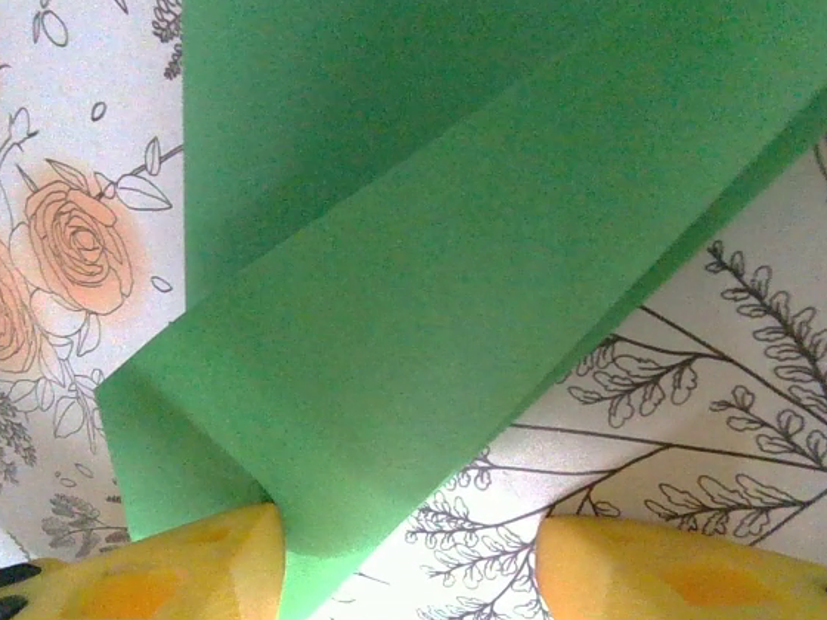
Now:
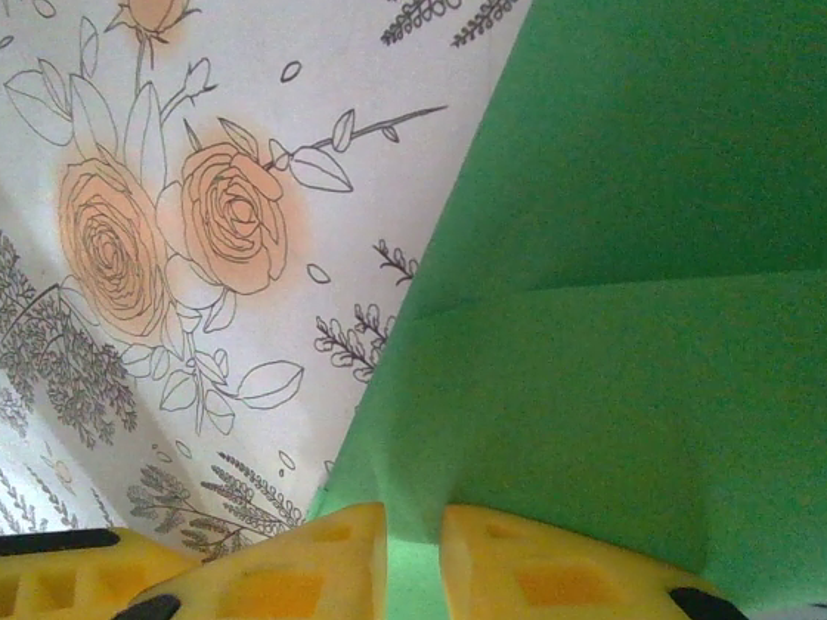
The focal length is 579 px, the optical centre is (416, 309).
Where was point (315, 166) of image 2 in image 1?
[137, 190]
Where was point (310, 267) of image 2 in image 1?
[154, 280]
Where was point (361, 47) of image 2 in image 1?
[150, 84]
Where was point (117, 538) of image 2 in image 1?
[38, 569]
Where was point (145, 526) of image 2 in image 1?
[66, 554]
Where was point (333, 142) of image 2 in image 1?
[146, 168]
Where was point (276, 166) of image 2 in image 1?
[106, 195]
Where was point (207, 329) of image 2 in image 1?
[80, 353]
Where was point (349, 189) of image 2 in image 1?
[169, 206]
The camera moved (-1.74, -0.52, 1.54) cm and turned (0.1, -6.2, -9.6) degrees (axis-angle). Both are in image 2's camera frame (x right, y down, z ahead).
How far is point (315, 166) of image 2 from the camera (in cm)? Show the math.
In image 1: (137, 190)
Lens distortion: small
Corrected for the turn = (137, 190) rotated by (-0.1, 6.2, 9.6) degrees = (233, 158)
Parallax in x = 233 - 315 = -82 px
Pixels from centre = 233 - 416 = -183 px
Depth = (focal length * move right - pixels from centre * move ahead) / parallax = (579 * (-1.74) - (-183) * 1.54) / (-82) = (-1007.46 - (-281.82)) / (-82) = -725.64 / (-82) = 8.8 cm
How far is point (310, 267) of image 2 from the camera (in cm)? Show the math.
In image 1: (154, 280)
Lens distortion: small
Corrected for the turn = (154, 280) rotated by (-0.1, 6.2, 9.6) degrees = (234, 246)
Parallax in x = 234 - 310 = -76 px
Pixels from centre = 234 - 416 = -182 px
Depth = (focal length * move right - pixels from centre * move ahead) / parallax = (579 * (-1.74) - (-182) * 1.54) / (-76) = (-1007.46 - (-280.28)) / (-76) = -727.18 / (-76) = 9.6 cm
